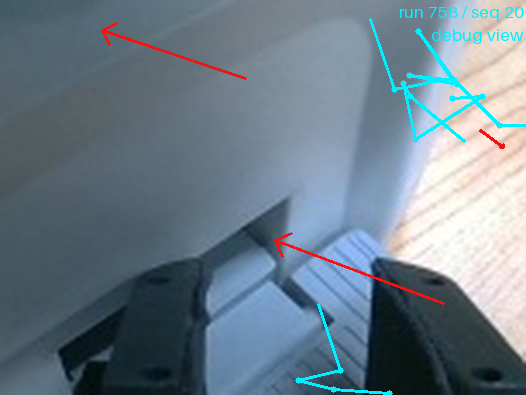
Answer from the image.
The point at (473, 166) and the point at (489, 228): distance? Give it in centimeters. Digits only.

1.8

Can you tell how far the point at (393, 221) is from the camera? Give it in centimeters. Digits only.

13.3

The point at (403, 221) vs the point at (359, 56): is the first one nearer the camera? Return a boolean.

false

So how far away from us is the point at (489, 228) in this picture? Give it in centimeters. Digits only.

15.1

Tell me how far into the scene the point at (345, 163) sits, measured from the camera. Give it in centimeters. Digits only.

10.3

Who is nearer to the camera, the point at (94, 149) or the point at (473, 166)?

point at (94, 149)

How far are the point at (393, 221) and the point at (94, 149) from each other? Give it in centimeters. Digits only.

7.6

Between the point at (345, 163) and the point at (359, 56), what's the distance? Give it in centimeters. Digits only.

1.9

